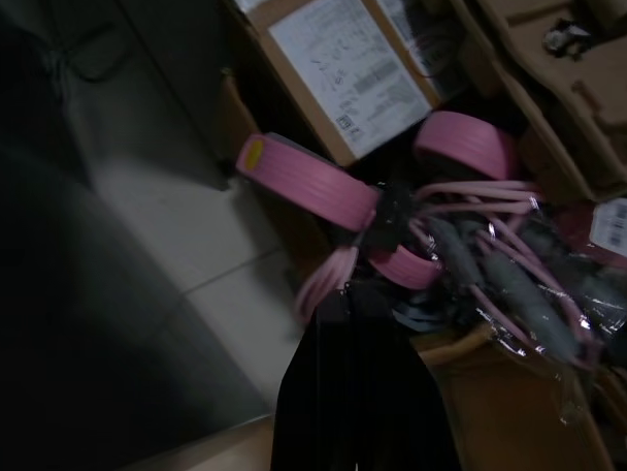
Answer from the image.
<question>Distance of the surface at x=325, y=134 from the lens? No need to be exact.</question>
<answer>37cm, roughly.</answer>
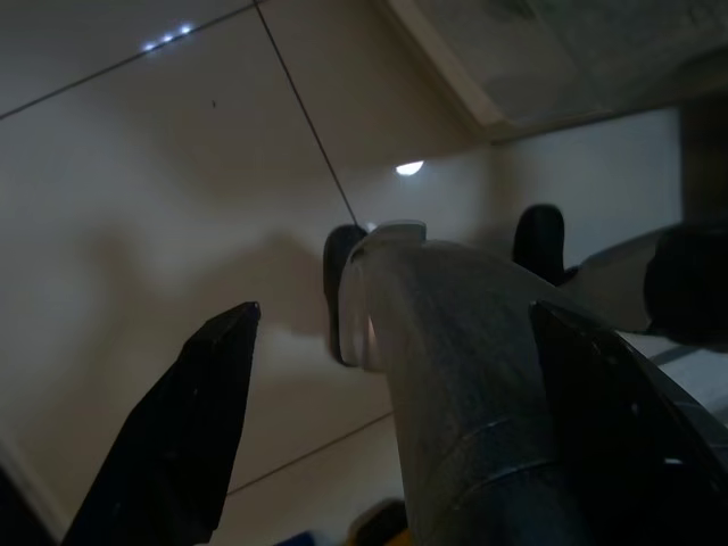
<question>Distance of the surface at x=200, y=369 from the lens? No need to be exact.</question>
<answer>8cm, roughly.</answer>
